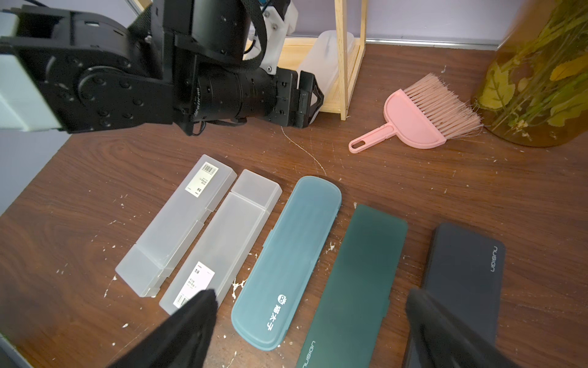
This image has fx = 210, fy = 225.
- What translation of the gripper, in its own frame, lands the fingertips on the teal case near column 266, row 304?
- Looks like 4.9 cm left, 15.8 cm down and 10.9 cm forward.
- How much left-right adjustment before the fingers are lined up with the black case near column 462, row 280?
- Close to 17.6 cm right.
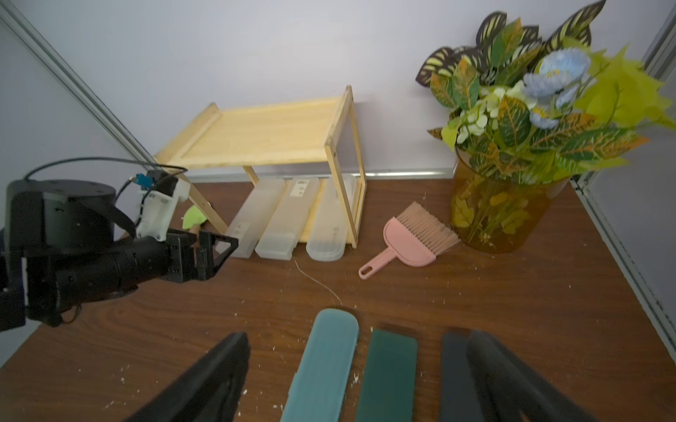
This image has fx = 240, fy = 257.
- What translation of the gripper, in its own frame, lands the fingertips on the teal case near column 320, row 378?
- Looks like 4.4 cm left, 27.4 cm down and 14.7 cm forward.
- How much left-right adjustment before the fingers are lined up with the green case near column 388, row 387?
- Close to 5.2 cm right.
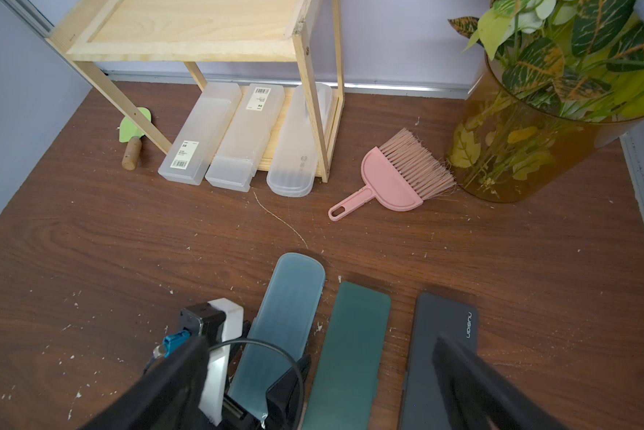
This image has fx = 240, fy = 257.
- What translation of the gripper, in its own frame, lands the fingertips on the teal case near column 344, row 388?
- Looks like 3.8 cm right, 21.3 cm down and 10.9 cm forward.
